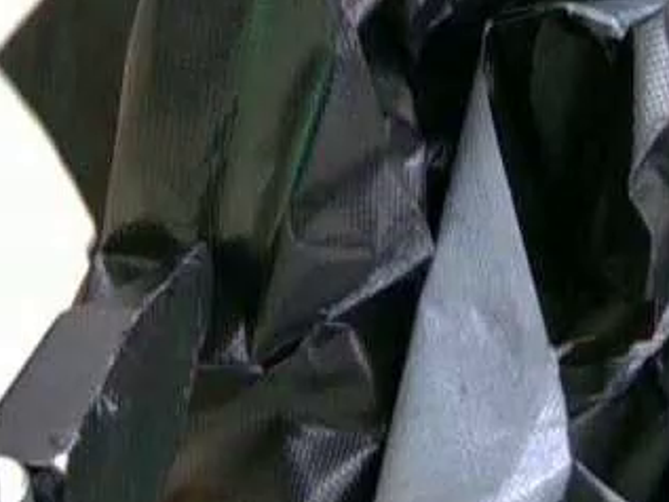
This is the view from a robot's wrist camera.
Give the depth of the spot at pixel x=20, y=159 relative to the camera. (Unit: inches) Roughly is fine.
19 in
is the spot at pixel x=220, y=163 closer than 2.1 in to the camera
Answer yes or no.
no
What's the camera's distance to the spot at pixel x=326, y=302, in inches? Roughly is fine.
5 in
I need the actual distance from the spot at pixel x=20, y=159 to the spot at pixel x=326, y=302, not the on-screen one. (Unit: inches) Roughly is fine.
16 in
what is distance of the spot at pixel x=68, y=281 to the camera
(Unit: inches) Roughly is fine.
17 in
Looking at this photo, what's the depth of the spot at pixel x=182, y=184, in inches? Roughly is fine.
5 in
